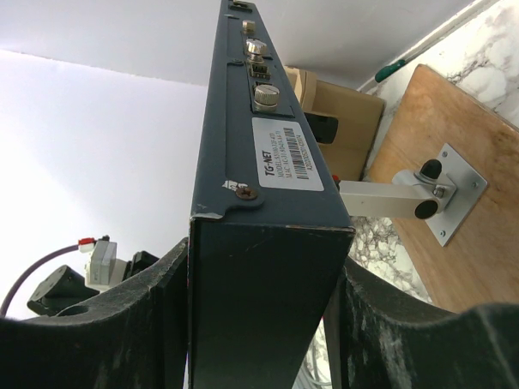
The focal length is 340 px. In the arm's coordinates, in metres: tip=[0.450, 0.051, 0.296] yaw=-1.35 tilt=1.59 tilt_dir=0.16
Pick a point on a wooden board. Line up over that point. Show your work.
Wooden board: pixel (494, 260)
Going straight down, the gripper lands: right of the image
Gap right in the image ≈ -0.109 m
Gap up in the image ≈ 0.104 m
Image right, in the arm's axes = (cos(yaw), sin(yaw)) = (cos(-1.35), sin(-1.35)) = (0.219, -0.976)
Image up, in the arm's axes = (-sin(yaw), cos(yaw)) = (0.976, 0.219)
Move = gap right × image right + gap up × image up = -0.109 × (0.219, -0.976) + 0.104 × (0.976, 0.219) = (0.078, 0.129) m
Goal = tip + move = (0.450, 0.051) + (0.078, 0.129) = (0.528, 0.180) m
Length of the move = √(0.078² + 0.129²) = 0.151 m
Lined up to begin with (within 0.02 m)? 0.151 ≥ 0.02, so no
